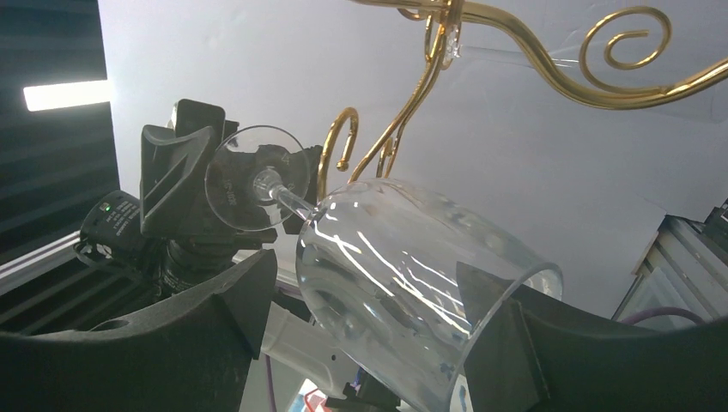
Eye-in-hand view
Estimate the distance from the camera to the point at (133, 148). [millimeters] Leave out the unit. 731
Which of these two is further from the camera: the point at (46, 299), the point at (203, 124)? point at (46, 299)
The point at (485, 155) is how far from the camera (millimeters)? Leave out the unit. 530
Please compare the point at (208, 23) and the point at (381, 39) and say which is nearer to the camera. point at (381, 39)
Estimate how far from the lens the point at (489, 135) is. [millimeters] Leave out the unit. 518
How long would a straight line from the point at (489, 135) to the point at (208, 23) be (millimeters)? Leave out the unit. 472
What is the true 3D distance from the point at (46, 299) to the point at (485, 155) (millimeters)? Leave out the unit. 2339
